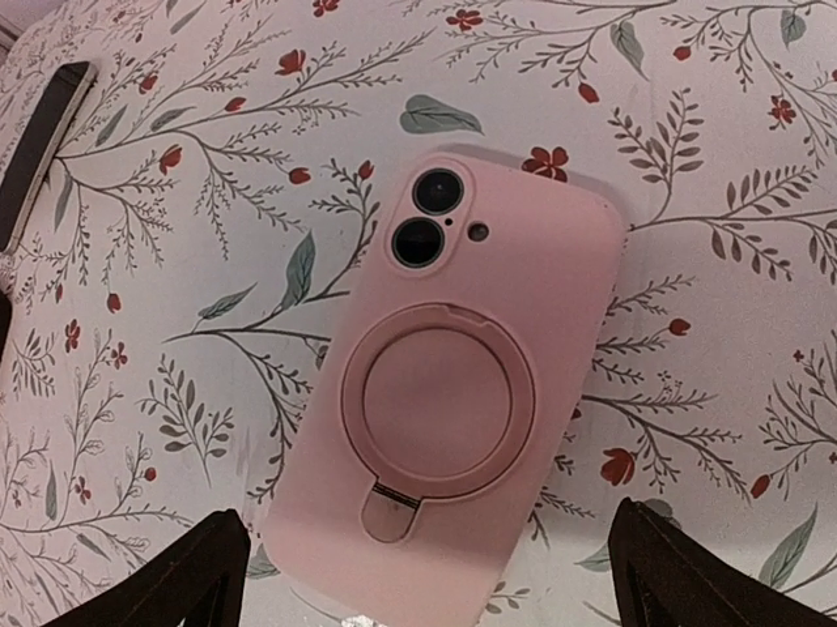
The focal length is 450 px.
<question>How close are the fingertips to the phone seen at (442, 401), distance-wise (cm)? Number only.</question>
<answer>4.2</answer>
